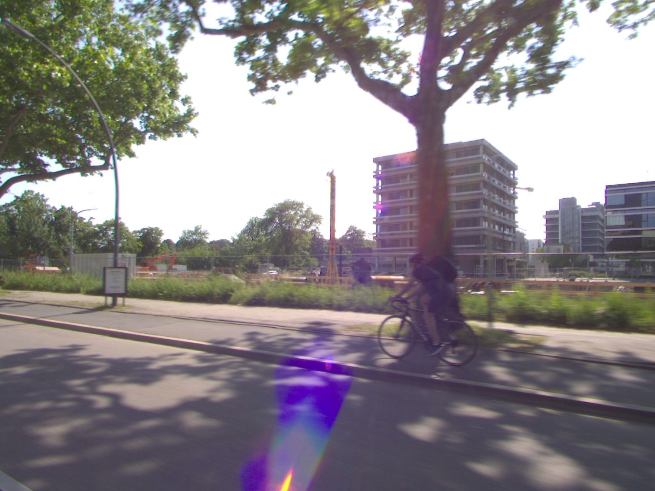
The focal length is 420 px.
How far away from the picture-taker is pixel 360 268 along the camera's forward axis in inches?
955

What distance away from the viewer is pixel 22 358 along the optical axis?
7496mm

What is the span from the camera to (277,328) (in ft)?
32.8

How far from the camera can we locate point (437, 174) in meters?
8.43

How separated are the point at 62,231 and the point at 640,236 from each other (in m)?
100

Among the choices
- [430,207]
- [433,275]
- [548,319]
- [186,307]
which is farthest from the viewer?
[186,307]

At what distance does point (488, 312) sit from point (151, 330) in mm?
8448

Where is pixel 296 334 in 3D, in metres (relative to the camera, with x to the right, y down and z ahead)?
(-0.67, 1.87, 9.29)

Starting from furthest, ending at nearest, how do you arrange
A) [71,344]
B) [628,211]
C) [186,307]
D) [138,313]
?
[628,211] → [186,307] → [138,313] → [71,344]

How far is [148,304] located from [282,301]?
5.09 metres

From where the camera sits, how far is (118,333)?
10.1m

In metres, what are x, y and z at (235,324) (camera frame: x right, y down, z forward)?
(-2.31, 1.92, 10.80)

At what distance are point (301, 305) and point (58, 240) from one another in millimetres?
69929

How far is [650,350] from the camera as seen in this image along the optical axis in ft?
23.1

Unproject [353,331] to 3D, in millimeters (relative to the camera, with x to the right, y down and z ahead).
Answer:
(584, 1812, 9168)

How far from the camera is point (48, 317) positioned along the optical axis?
13.0m

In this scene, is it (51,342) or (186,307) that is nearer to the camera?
(51,342)

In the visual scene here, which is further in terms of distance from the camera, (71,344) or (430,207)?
(71,344)

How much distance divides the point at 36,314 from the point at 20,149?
40.3ft

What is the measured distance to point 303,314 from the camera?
41.5ft

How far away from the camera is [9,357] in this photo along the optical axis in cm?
767

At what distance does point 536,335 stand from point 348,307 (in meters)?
6.17
